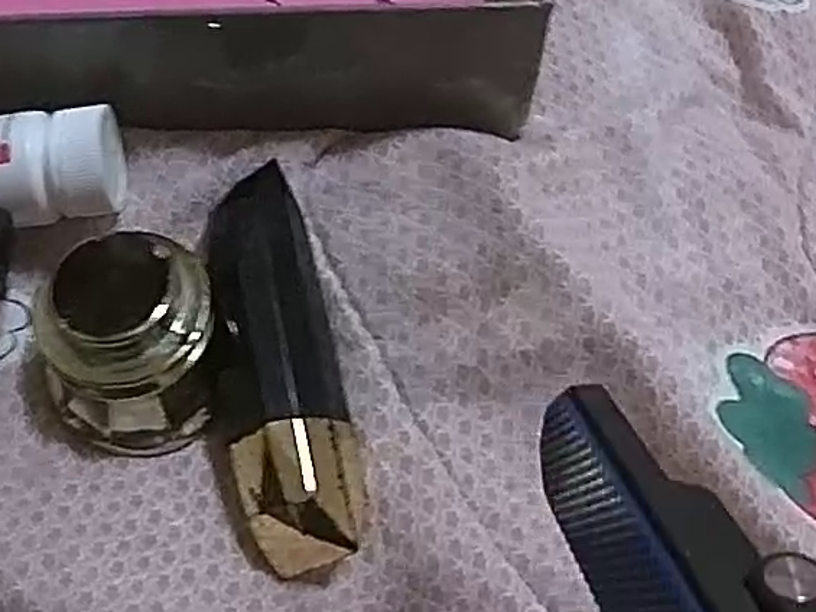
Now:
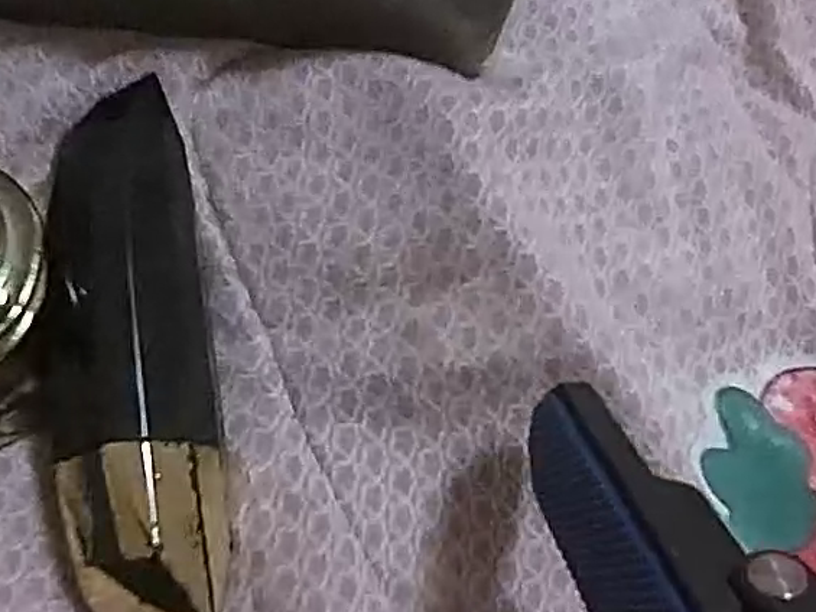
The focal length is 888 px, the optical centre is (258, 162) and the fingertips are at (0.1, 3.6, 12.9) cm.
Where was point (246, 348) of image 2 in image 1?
[361, 355]
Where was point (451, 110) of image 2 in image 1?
[498, 165]
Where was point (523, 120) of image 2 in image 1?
[553, 166]
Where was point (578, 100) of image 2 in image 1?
[596, 146]
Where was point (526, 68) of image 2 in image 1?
[554, 127]
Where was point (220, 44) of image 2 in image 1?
[319, 133]
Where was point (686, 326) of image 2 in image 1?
[697, 310]
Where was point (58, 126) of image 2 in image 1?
[203, 206]
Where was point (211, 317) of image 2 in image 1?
[333, 335]
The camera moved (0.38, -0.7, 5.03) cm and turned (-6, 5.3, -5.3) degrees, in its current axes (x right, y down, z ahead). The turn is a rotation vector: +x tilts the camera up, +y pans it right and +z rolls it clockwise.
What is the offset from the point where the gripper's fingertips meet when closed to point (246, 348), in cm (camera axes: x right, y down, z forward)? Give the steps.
Same point in image 1: (361, 355)
Lens distortion: small
With the camera's turn undone = (361, 355) rotated by (6, -5.3, 5.3) degrees = (264, 263)
Parallax in y = 263 - 348 = -85 px
Pixels from centre = 263 - 162 = 101 px
Depth = (focal length * move down - pixels from centre * move ahead) / parallax = (888 * (-0.7) - 101 * 5.03) / (-85) = (-621.6 - 508.03) / (-85) = -1129.63 / (-85) = 13.3 cm
Right of the camera = (x - centre x) * depth / focal length = (246 - 258) * 13.3 / 888 = -0.2 cm
Down from the camera = (y - centre y) * depth / focal length = (348 - 162) * 13.3 / 888 = 2.8 cm
Offset = (right, down, depth) - fingertips = (-0.2, 2.8, 13.3) - (0.1, 3.6, 12.9) = (-0.3, -0.8, 0.4) cm
Between the fingers? maybe
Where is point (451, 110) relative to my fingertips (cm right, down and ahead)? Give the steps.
Same point in image 1: (498, 165)
Lens distortion: too large to triangulate
Depth ≈ 15.3 cm
Right of the camera = (x - centre x) * depth / focal length = (451 - 258) * 15.3 / 888 = 3.3 cm
Down from the camera = (y - centre y) * depth / focal length = (110 - 162) * 15.3 / 888 = -0.9 cm
Offset = (right, down, depth) - fingertips = (3.3, -0.9, 15.3) - (0.1, 3.6, 12.9) = (3.2, -4.5, 2.4) cm
Between the fingers? no
